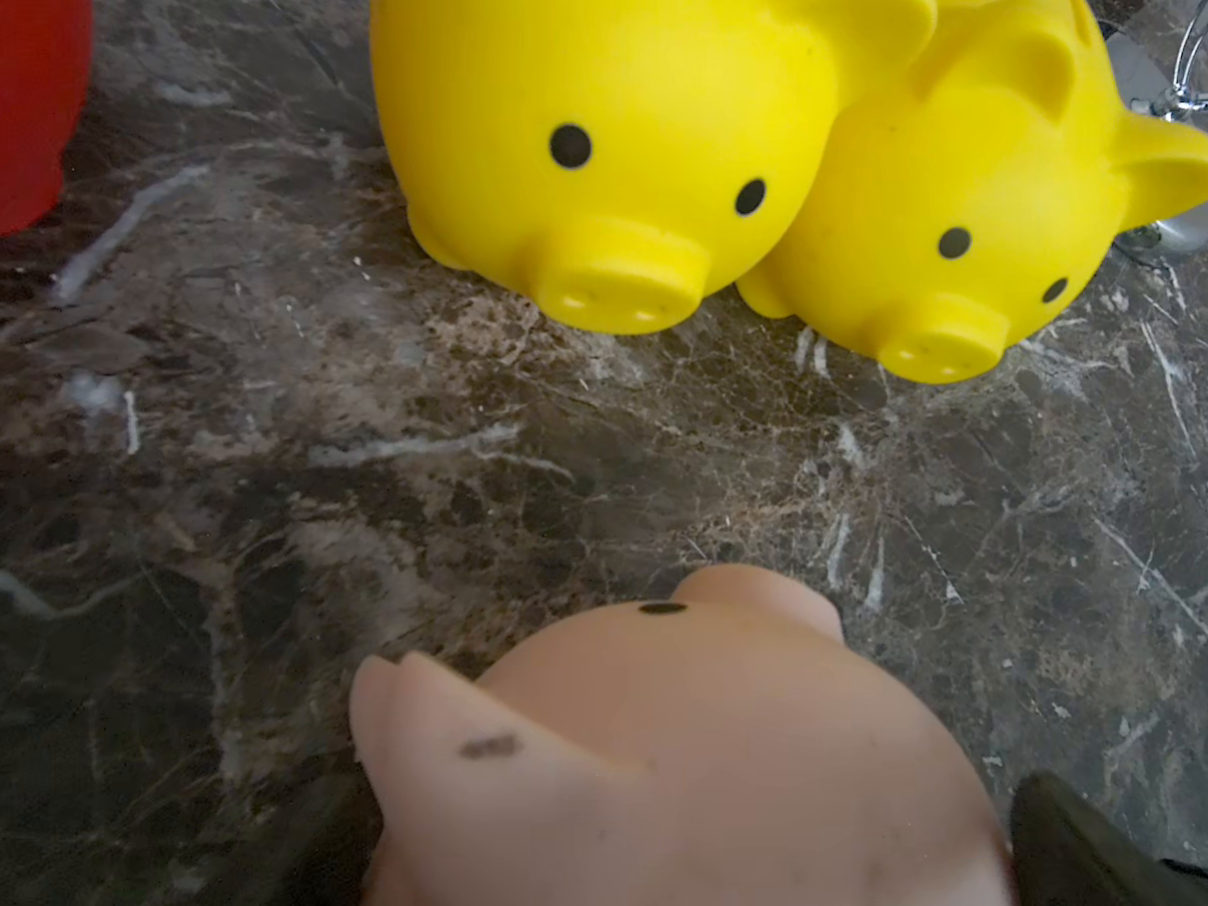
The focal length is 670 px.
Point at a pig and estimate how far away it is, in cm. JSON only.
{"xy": [627, 35], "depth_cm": 10.9}
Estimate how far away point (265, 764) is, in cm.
13.0
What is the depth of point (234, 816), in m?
0.126
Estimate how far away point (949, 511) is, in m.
0.243
